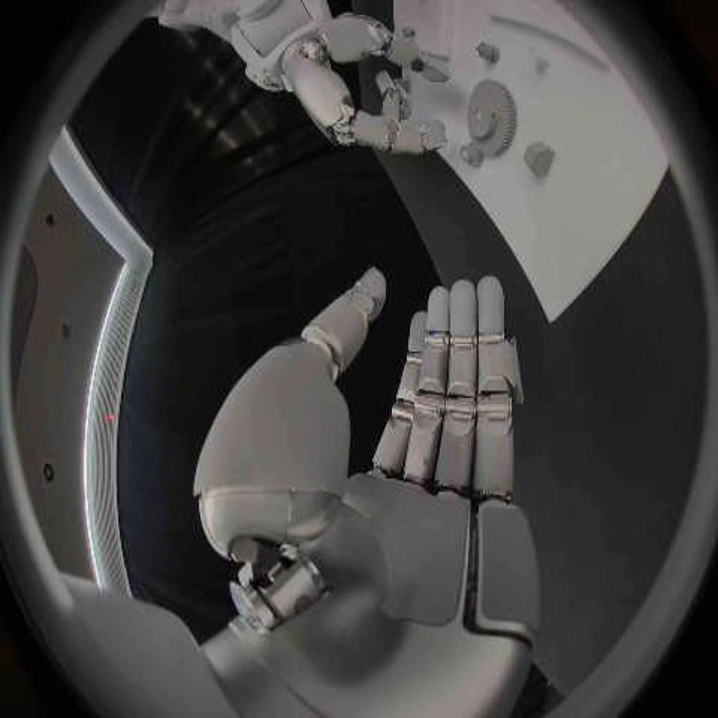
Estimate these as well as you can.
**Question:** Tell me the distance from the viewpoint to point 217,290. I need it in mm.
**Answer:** 827 millimetres

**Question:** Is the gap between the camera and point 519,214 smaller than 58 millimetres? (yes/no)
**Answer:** No

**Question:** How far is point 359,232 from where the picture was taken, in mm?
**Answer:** 885 millimetres

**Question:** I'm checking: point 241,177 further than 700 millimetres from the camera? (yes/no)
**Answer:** Yes

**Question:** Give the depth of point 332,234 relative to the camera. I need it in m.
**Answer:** 0.887 metres

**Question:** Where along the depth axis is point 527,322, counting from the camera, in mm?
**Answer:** 171 millimetres

